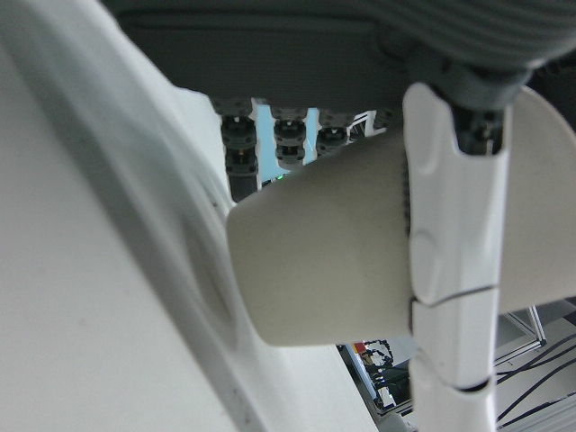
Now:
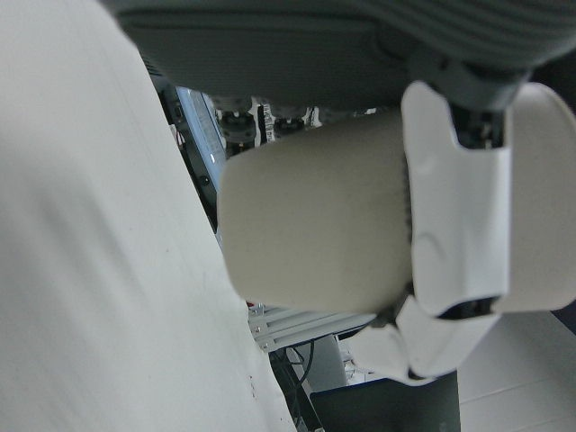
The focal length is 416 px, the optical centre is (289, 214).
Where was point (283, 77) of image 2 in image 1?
on the gripper
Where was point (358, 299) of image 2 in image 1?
moved
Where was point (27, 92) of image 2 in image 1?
[339, 420]
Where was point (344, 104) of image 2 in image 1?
on the gripper
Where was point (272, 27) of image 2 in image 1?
on the gripper
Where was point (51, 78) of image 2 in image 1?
[328, 382]
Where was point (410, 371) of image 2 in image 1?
on the gripper
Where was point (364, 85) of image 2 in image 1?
on the gripper
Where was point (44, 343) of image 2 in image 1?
out of view
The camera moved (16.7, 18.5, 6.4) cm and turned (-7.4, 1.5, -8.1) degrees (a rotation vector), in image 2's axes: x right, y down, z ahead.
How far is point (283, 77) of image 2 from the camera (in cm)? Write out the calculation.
Same point in image 1: it moves with the camera, so can't triangulate
Depth ~ 8.7 cm
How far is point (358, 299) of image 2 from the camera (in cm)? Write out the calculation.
Same point in image 1: it moved, so can't triangulate
Depth ~ 10.4 cm
